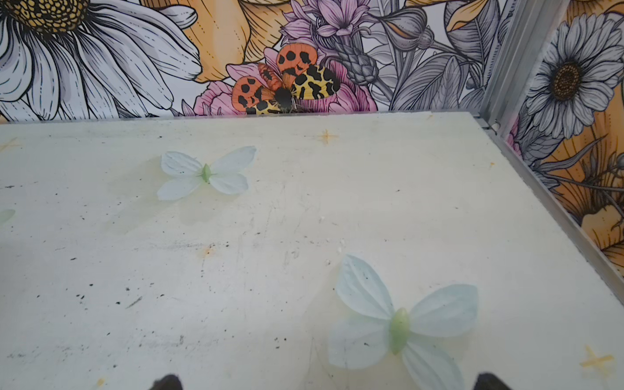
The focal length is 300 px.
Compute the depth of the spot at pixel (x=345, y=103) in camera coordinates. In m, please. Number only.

0.426

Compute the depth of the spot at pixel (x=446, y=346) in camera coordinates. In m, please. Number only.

0.181

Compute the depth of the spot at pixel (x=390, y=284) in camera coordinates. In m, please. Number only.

0.214

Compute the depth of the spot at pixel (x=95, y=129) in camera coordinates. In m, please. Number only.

0.393

